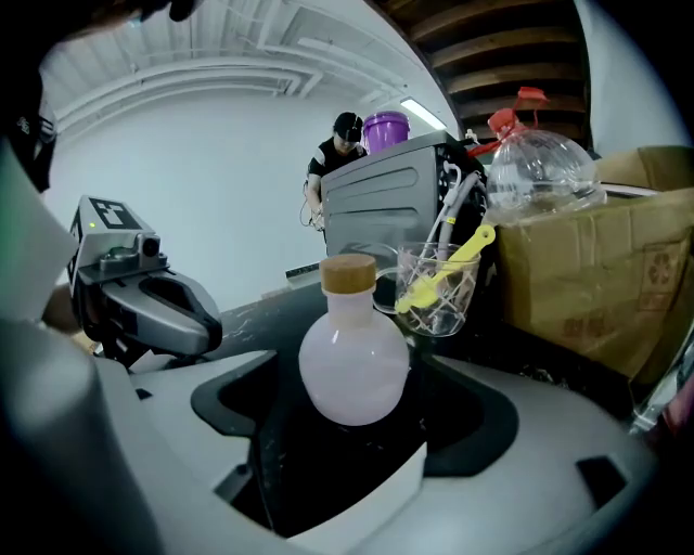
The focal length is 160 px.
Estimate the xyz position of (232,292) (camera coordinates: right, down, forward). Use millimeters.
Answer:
(-1288, 223, 1605)

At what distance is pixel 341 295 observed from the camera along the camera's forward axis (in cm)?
7.9

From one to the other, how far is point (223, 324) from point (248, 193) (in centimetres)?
179.6

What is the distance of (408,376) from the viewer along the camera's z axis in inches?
5.18

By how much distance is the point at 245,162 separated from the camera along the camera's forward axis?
4.483ft

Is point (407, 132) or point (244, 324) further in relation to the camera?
point (407, 132)

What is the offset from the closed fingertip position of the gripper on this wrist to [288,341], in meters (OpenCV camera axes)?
(-0.060, 0.027, 0.066)

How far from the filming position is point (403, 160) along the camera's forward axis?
1.097 feet

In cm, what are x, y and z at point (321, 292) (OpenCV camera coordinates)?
(-4.7, 3.6, 28.9)

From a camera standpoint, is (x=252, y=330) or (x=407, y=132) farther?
(x=407, y=132)

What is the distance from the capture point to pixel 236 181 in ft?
4.52

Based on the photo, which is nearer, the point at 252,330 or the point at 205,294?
the point at 205,294

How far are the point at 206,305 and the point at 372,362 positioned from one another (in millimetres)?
139

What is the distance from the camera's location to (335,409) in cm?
8.0

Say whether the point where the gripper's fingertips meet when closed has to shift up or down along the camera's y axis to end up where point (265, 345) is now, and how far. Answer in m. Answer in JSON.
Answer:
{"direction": "down", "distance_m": 0.031}

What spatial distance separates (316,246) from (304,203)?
0.57m

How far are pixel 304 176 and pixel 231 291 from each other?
1.59 m

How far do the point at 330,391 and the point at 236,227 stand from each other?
191.3 centimetres

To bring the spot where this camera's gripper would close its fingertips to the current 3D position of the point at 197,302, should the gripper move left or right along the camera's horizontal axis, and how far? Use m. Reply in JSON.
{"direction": "left", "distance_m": 0.119}

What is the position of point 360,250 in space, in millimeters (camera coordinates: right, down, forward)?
(46, -75, 569)

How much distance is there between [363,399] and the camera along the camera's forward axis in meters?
0.07

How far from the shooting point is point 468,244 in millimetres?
154

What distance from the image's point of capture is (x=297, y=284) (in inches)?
69.80

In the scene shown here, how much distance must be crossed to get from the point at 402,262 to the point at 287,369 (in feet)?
0.52

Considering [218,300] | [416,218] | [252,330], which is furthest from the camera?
[218,300]

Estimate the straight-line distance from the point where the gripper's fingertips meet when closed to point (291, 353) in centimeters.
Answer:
7.8

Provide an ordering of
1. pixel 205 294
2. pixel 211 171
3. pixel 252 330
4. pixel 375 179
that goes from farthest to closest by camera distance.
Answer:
pixel 211 171 → pixel 375 179 → pixel 252 330 → pixel 205 294
